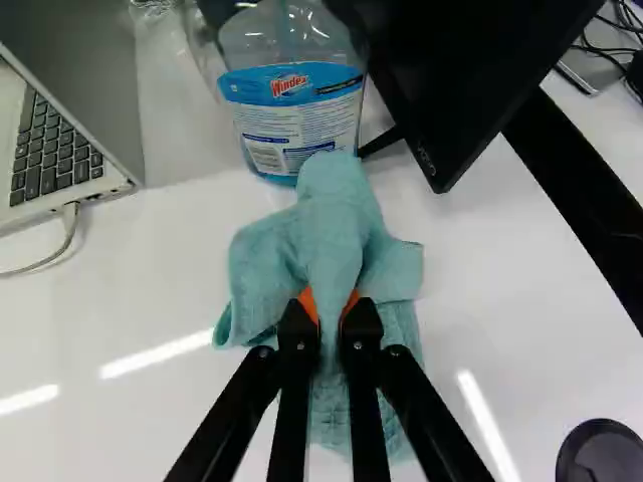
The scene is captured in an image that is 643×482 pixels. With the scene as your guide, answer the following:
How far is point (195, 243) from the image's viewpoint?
22.6 cm

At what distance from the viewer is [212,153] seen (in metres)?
0.26

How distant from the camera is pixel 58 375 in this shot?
0.622 ft

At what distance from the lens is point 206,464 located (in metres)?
0.08

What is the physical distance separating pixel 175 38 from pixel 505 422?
569 millimetres

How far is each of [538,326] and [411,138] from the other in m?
0.19

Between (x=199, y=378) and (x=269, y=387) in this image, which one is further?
(x=199, y=378)

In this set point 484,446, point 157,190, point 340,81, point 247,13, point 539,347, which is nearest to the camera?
point 247,13

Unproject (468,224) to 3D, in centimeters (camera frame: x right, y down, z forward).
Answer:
(13.4, -2.5, 23.2)

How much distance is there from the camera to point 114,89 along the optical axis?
23.4 cm

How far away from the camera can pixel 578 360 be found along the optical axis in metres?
0.19

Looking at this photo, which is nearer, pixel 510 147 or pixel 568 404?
pixel 568 404

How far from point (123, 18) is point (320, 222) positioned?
0.43 meters

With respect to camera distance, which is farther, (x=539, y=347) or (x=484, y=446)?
(x=539, y=347)

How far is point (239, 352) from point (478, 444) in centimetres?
19.6

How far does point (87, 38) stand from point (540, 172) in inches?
18.62

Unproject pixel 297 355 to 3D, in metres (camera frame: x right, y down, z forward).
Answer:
(-0.015, 0.050, 0.115)

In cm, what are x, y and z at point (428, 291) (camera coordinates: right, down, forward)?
(8.7, 3.6, 21.2)

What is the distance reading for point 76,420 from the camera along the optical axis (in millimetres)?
180

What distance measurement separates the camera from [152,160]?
25.8cm

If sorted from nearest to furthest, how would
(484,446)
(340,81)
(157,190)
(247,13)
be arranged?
(247,13)
(340,81)
(484,446)
(157,190)

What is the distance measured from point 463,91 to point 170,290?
26.6cm

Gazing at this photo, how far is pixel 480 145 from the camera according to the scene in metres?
0.14
